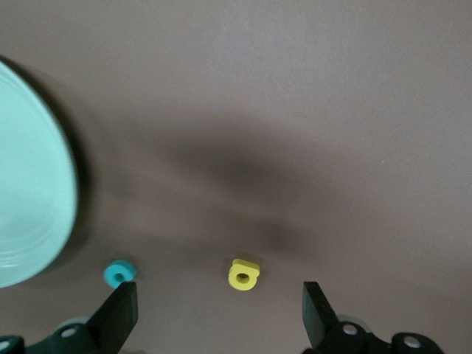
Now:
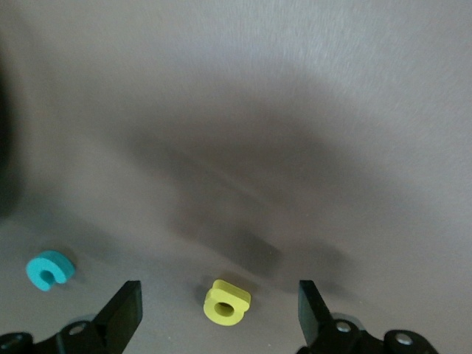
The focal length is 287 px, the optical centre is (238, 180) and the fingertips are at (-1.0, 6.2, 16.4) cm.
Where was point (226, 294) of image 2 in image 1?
[243, 267]
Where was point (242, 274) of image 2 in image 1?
[252, 252]
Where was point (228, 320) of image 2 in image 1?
[246, 286]
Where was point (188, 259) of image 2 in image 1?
[213, 248]
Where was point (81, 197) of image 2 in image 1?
[137, 217]
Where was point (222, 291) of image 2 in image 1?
[239, 265]
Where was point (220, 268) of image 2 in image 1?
[236, 251]
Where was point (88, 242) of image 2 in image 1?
[144, 248]
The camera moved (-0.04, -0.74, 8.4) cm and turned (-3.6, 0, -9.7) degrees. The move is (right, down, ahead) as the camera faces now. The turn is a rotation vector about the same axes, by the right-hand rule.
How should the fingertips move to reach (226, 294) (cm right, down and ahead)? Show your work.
Match in image 1: (243, 267)
Lens distortion: small
With the camera's turn undone = (243, 267) rotated by (3.6, 0, 9.7) degrees = (230, 247)
Parallax in y = 247 - 294 = -47 px
Pixels from centre = 247 - 180 = 67 px
Depth = (focal length · move down - pixels from centre · move ahead) / parallax = (287 · (-0.74) - 67 · 8.4) / (-47) = (-212.38 - 562.8) / (-47) = -775.18 / (-47) = 16.5 cm
Right of the camera = (x - centre x) · depth / focal length = (226 - 238) · 16.5 / 287 = -0.7 cm
Down from the camera = (y - centre y) · depth / focal length = (294 - 180) · 16.5 / 287 = 6.6 cm
Offset = (right, down, depth) - fingertips = (-0.7, 6.6, 16.5) - (-1.0, 6.2, 16.4) = (0.3, 0.4, 0.1) cm
Is that point where the fingertips would close? yes
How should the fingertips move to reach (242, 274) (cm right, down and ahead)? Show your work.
Match in image 1: (252, 252)
Lens distortion: small
With the camera's turn undone = (252, 252) rotated by (3.6, 0, 9.7) degrees = (241, 234)
Parallax in y = 234 - 274 = -40 px
Pixels from centre = 234 - 180 = 54 px
Depth = (focal length · move down - pixels from centre · move ahead) / parallax = (287 · (-0.74) - 54 · 8.4) / (-40) = (-212.38 - 453.6) / (-40) = -665.98 / (-40) = 16.6 cm
Right of the camera = (x - centre x) · depth / focal length = (242 - 238) · 16.6 / 287 = 0.2 cm
Down from the camera = (y - centre y) · depth / focal length = (274 - 180) · 16.6 / 287 = 5.4 cm
Offset = (right, down, depth) - fingertips = (0.2, 5.4, 16.6) - (-1.0, 6.2, 16.4) = (1.2, -0.8, 0.2) cm
Is that point where the fingertips would close? yes
